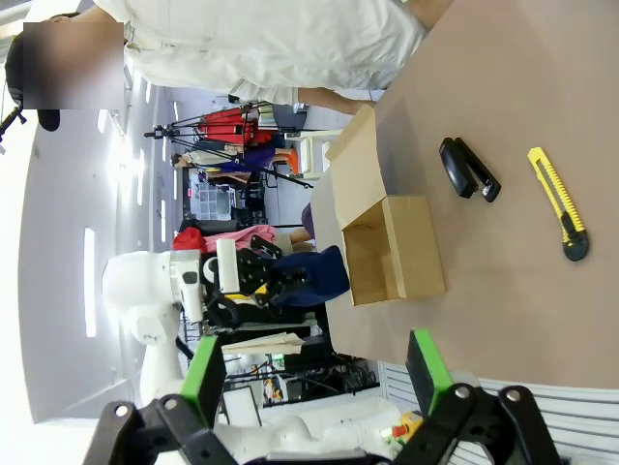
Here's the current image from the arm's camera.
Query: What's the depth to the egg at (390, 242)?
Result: not in this picture
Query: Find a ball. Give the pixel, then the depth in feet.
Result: not in the image
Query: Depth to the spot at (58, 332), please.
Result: 7.2 ft
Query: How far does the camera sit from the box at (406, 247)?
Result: 1.9 ft
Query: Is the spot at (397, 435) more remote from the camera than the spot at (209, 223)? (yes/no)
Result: no
